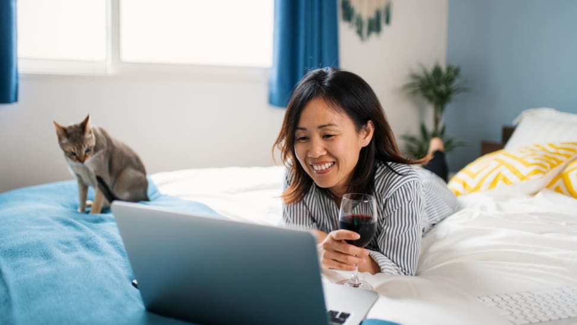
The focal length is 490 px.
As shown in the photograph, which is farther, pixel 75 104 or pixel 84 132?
pixel 75 104

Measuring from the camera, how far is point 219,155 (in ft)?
11.9

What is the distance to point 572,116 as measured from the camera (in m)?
2.59

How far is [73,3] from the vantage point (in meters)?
3.14

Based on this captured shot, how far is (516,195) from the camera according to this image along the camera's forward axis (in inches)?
81.9

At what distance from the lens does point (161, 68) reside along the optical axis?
3332mm

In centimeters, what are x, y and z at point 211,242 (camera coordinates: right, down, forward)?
(-12, 12, 76)

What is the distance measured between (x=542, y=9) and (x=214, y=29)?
89.7 inches

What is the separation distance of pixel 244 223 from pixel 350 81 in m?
0.73

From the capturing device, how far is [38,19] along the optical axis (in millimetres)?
3062

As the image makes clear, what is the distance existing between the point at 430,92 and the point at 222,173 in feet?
7.01

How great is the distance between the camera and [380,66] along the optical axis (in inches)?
163

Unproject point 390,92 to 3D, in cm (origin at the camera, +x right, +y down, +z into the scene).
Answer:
(87, -60, 422)

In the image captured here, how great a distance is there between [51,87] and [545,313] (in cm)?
286

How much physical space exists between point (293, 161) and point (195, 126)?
6.96ft

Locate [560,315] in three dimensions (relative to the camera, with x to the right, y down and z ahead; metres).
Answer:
(0.55, 0.31, 0.99)

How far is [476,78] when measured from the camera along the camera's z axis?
3945mm

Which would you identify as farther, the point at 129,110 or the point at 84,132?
the point at 129,110

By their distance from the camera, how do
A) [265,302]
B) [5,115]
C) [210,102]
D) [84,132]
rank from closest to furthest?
[265,302] < [84,132] < [5,115] < [210,102]

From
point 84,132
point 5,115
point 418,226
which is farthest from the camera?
point 5,115

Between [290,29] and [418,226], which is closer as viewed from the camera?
[418,226]

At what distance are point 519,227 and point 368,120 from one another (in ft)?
2.22

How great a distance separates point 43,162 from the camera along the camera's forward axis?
300 cm
